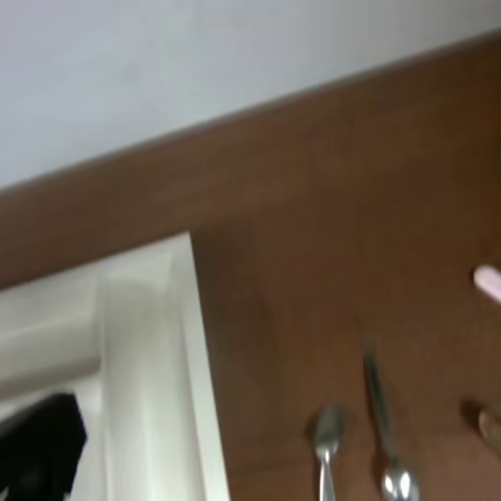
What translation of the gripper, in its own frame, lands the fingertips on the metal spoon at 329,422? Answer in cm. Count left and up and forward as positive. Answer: [-3.0, -22.3, 21.7]
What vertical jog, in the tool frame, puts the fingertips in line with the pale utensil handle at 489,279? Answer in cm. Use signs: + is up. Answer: -12.6
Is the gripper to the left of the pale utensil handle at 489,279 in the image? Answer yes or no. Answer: Yes.
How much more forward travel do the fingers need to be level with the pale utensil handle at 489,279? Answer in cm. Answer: 29.4
